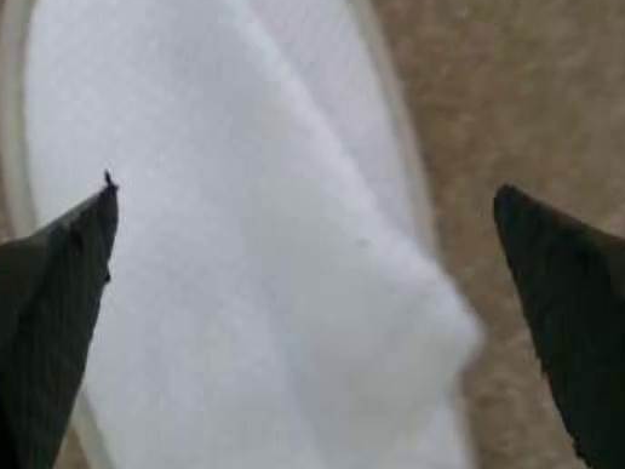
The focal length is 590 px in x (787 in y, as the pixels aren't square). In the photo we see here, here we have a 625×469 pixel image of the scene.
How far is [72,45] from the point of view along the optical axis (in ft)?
0.571

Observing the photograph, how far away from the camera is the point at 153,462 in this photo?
0.563ft

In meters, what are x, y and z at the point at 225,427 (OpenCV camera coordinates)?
(-0.026, 0.043, 0.174)

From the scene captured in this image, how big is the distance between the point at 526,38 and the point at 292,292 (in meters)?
0.106

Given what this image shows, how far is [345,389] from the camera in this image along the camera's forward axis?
17.6 centimetres

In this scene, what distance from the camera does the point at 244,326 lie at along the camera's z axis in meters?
0.176

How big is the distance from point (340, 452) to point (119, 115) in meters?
0.101

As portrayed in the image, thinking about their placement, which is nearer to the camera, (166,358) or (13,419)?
(13,419)

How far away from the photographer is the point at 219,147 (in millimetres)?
179

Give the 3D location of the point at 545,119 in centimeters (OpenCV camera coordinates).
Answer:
(7.8, -2.9, 20.6)

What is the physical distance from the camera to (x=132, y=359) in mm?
173

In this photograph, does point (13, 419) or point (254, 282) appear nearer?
point (13, 419)

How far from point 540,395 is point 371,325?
0.062 meters

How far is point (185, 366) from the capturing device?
6.87 inches

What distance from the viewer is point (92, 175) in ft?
0.569

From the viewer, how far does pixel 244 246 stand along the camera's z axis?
17.7 centimetres

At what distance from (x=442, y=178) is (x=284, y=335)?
0.214 feet

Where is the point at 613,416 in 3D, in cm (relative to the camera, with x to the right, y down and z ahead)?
(5.0, 2.3, 10.3)

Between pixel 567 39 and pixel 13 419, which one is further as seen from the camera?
pixel 567 39

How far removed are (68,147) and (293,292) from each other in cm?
7.6

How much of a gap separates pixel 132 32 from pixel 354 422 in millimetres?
112
